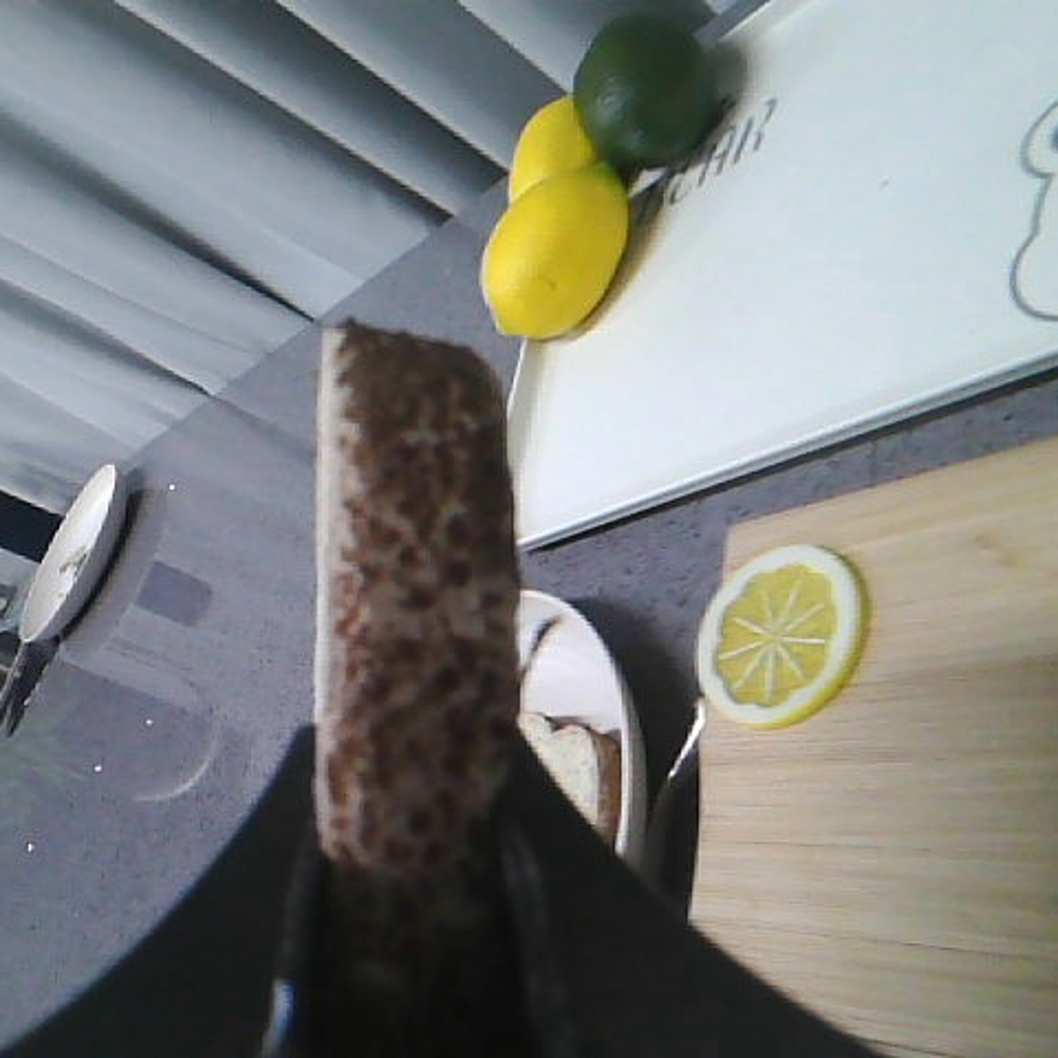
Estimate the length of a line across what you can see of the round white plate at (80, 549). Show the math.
Actual span ~ 19.9 cm
Opposite edges: (36, 639), (118, 475)
Span in pixels = sqrt((118 - 36)**2 + (639 - 475)**2) = 183 px
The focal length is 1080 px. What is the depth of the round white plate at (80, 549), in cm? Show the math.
Distance from the camera = focal length * actual span / span in pixels = 1080 * 19.9 / 183 = 117.4 cm
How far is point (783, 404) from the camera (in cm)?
40.6
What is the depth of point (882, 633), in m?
0.31
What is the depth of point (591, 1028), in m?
0.06
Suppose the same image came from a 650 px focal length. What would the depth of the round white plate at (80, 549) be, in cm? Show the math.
Distance from the camera = focal length * actual span / span in pixels = 650 * 19.9 / 183 = 70.7 cm
